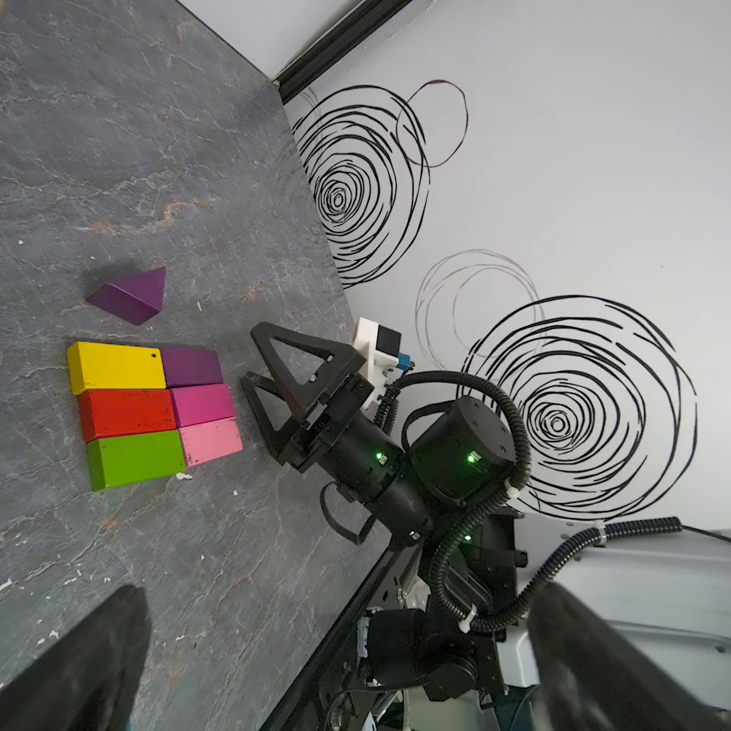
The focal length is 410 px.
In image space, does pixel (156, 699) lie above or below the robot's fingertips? below
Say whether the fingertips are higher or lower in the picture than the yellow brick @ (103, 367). lower
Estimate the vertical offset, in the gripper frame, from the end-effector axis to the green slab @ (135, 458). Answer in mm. 84 mm down
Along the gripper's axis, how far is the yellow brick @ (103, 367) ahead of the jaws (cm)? 18 cm
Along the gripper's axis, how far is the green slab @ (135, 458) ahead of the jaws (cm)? 16 cm
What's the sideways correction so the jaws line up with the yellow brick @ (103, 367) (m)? 0.16 m left
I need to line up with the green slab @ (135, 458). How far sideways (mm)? 134 mm left
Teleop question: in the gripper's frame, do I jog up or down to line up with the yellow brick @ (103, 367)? down
